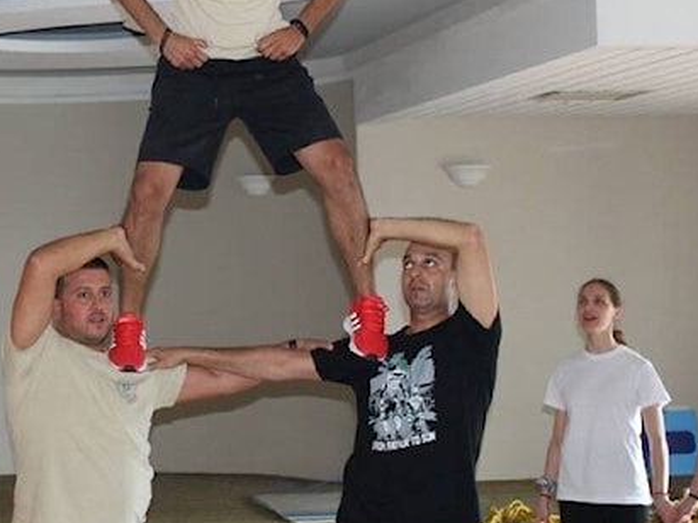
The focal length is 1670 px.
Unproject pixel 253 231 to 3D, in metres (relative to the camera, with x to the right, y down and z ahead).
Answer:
(-0.67, -0.21, 11.72)

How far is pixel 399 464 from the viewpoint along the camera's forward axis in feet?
14.0

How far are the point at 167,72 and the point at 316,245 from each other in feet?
24.4

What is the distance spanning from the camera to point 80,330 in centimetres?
403

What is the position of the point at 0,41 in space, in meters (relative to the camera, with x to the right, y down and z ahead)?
(-1.93, -1.23, 9.12)

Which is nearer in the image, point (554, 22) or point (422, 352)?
point (422, 352)

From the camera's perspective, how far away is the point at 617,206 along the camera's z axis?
36.2ft

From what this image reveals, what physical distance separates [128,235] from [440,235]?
0.75m

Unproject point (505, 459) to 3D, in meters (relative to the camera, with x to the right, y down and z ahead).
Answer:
(0.99, 1.26, 10.89)

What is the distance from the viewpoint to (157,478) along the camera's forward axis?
37.2ft

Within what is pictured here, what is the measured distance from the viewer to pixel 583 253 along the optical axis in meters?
11.0

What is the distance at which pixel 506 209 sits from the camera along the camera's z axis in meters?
10.8

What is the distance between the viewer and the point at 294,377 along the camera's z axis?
4.26 meters

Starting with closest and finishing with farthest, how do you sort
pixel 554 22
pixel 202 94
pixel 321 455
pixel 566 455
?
pixel 202 94 < pixel 566 455 < pixel 554 22 < pixel 321 455

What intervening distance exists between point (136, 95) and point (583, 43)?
505cm

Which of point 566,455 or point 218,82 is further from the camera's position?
point 566,455

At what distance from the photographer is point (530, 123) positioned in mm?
10798

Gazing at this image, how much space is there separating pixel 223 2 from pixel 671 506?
2.87 meters

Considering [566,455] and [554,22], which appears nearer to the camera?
[566,455]

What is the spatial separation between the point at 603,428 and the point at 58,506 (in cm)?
256

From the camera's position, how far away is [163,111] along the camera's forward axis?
3.99m

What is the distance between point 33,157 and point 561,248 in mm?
3728

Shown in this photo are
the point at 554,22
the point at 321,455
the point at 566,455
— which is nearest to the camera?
the point at 566,455
